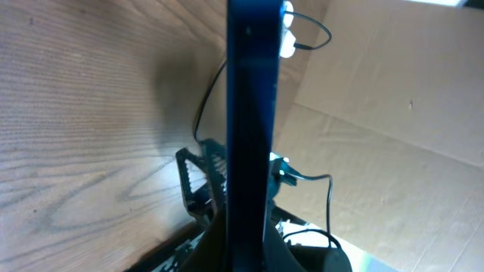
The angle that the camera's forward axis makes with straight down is 69 deg.
